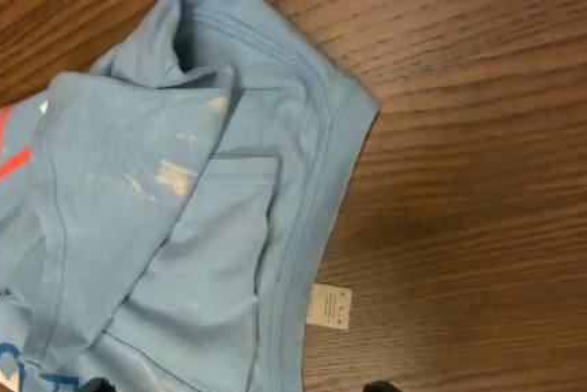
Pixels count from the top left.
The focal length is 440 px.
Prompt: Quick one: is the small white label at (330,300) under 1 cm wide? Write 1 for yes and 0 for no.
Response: 0

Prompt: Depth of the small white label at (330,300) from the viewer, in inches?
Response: I'd estimate 10.2 in.

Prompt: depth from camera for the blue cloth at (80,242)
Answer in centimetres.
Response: It's about 28.0 cm away.

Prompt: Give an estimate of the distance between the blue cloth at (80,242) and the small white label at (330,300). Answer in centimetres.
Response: About 15.9 cm apart.

